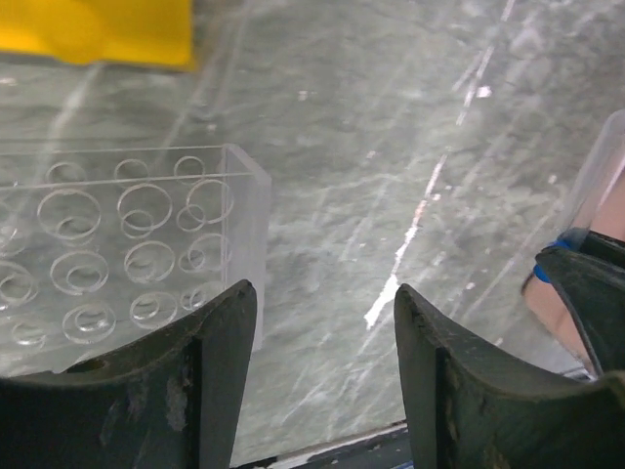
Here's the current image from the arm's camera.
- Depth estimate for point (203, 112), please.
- 15.3 centimeters.
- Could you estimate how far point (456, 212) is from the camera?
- 25.0 centimeters.
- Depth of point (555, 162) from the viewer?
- 27.6 centimeters.
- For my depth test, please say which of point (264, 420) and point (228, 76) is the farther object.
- Point (264, 420).
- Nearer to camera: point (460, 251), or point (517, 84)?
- Point (517, 84).
